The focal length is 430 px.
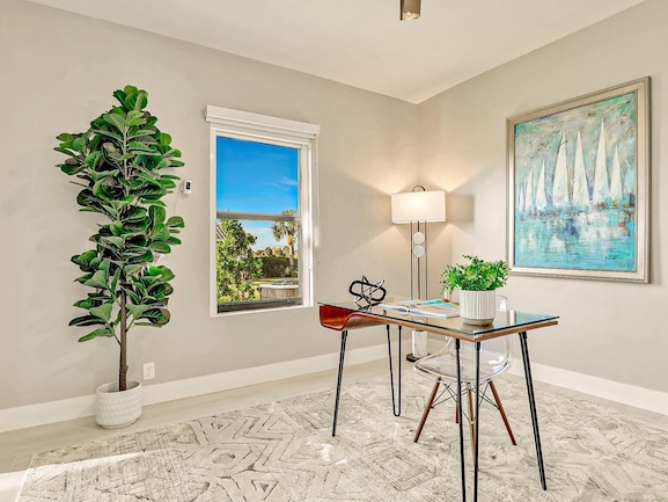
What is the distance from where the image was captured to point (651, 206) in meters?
2.82

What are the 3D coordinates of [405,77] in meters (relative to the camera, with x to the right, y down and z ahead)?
(0.68, -1.63, 4.04)

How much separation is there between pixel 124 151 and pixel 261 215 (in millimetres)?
1291

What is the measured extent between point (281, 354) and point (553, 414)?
214 centimetres

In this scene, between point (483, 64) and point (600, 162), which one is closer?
point (600, 162)

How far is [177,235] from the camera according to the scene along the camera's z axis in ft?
11.0

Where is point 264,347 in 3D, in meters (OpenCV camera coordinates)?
(-0.59, 0.82, 3.70)

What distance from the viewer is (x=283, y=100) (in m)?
3.82

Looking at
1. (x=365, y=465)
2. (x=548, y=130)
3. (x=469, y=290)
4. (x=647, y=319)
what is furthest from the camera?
(x=548, y=130)

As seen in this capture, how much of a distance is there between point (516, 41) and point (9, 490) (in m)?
4.26

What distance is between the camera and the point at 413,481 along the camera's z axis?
202 centimetres

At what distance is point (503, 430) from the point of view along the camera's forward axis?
100.0 inches

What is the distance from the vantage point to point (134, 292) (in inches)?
111

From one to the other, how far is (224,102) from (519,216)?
2.64 metres

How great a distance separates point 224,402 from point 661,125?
3.55 meters

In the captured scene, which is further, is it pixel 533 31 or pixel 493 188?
pixel 493 188

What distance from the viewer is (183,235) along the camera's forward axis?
334 cm

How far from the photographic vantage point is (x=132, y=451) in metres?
2.41

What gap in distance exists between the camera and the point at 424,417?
235 centimetres

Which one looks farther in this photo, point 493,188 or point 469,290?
point 493,188

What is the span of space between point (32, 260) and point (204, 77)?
1800mm

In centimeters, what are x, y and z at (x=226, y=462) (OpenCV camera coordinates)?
(-56, 109, 226)

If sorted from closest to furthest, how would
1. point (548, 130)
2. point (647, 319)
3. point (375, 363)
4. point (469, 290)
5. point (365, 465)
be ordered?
1. point (469, 290)
2. point (365, 465)
3. point (647, 319)
4. point (548, 130)
5. point (375, 363)
